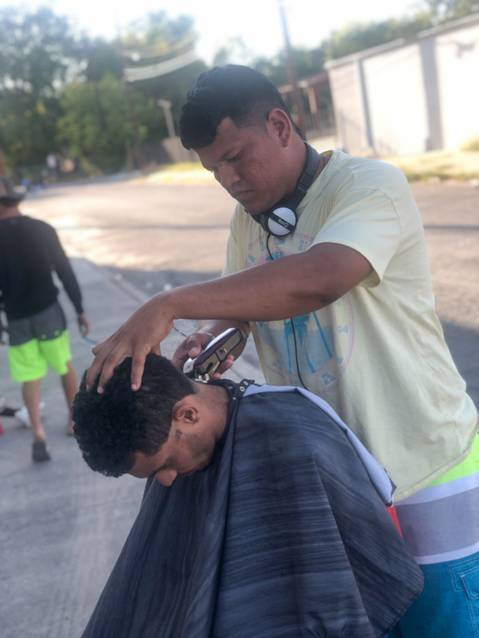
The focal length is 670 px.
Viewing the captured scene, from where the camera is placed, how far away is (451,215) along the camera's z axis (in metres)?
10.8

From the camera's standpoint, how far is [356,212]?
4.74 feet

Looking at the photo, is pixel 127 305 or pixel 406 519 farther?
pixel 127 305

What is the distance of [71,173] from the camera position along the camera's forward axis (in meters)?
67.1

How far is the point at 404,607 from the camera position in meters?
1.52

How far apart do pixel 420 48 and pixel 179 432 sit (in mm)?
22402

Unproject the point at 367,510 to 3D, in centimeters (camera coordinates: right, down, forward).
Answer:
(29, 43, 150)

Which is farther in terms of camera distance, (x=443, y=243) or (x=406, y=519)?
(x=443, y=243)

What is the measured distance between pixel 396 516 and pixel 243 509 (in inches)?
16.8

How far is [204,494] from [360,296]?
0.65m

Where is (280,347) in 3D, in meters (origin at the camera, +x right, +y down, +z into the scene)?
(0.11, 0.08, 1.79)

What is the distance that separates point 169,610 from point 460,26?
21.1m

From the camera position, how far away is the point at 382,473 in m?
1.57

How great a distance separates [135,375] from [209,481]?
1.51 feet

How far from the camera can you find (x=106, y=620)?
1.82 m

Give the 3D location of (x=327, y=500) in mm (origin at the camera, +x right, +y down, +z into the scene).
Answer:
(193, 401, 1471)

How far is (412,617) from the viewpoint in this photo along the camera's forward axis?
5.76 feet

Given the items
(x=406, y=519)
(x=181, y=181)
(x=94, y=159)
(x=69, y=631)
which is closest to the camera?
(x=406, y=519)

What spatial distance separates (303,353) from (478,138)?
19.6m

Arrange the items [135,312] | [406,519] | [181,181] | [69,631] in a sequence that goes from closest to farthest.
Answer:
[135,312] < [406,519] < [69,631] < [181,181]

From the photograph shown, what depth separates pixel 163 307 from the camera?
138cm

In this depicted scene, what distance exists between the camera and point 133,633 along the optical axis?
1.75m
